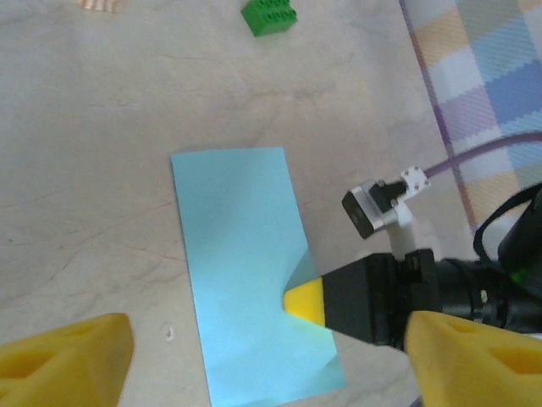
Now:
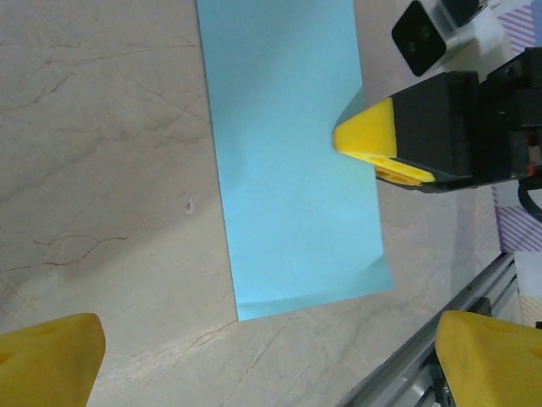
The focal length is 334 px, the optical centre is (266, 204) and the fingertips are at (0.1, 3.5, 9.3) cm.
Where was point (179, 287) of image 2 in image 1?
[162, 404]
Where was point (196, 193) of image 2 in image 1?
[175, 322]
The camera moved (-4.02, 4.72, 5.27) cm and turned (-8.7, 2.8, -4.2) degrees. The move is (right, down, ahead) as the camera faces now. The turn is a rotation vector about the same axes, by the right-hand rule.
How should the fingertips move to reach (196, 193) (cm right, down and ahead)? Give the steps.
In image 1: (175, 322)
Lens distortion: small
Corrected for the turn = (175, 322) rotated by (8.7, -2.8, 4.2) degrees = (155, 262)
Parallax in y = 262 − 193 = 69 px
Pixels from centre = 262 − 204 = 58 px
Depth = (focal length × move down − pixels from centre × move ahead) ÷ parallax = (334 × 4.72 − 58 × 5.27) ÷ 69 = (1576.48 − 305.66) ÷ 69 = 1270.82 ÷ 69 = 18.4 cm
Right of the camera = (x − centre x) × depth ÷ focal length = (196 − 266) × 18.4 ÷ 334 = -3.9 cm
Down from the camera = (y − centre y) × depth ÷ focal length = (193 − 204) × 18.4 ÷ 334 = -0.6 cm
Offset = (right, down, depth) − fingertips = (-3.9, -0.6, 18.4) − (0.1, 3.5, 9.3) = (-4.0, -4.1, 9.1) cm
Would the fingertips close on that exact spot? no
